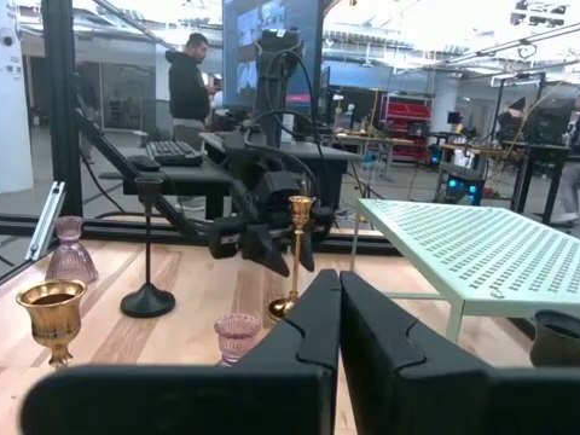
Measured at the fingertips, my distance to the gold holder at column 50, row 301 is 0.192 metres.
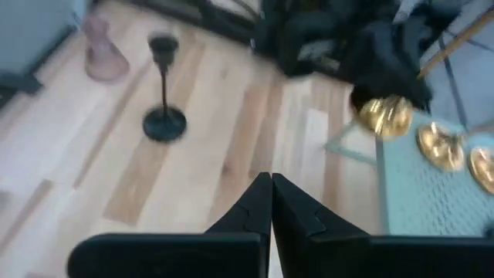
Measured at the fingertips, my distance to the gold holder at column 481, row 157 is 0.367 metres.
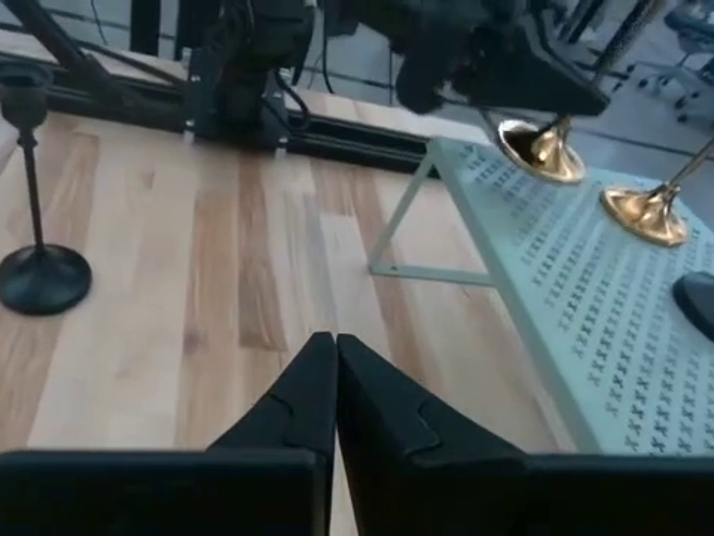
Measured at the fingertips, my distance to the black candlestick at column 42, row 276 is 0.314 metres.
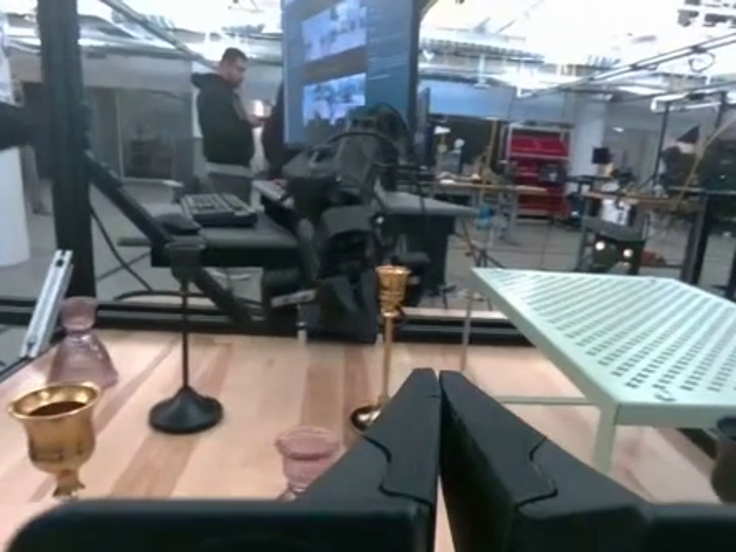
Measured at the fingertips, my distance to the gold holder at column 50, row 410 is 0.190 metres.
